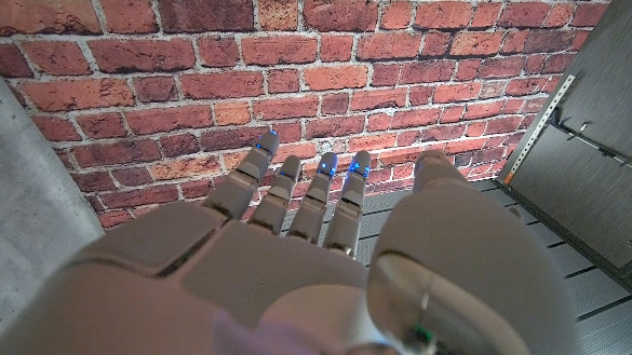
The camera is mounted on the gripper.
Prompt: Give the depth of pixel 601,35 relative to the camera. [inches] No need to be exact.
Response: 57

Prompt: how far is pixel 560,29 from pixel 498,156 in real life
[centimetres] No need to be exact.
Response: 45

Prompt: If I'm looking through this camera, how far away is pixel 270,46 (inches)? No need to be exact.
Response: 23

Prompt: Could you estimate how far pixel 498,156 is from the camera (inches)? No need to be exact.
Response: 41

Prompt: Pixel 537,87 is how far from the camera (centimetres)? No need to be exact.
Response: 87

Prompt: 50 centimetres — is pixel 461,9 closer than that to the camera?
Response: No

